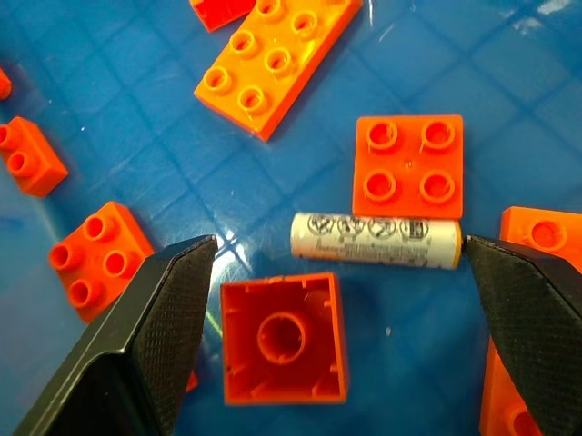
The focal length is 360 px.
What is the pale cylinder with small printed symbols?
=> It looks like a small cylindrical battery.
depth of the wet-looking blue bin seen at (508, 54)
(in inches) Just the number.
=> 4.8
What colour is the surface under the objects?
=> The surface is blue.
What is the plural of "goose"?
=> Geese
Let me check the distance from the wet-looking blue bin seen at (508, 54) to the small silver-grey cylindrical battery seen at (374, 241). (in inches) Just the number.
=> 3.3
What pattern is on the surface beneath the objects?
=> It has a grid of crossing lines.
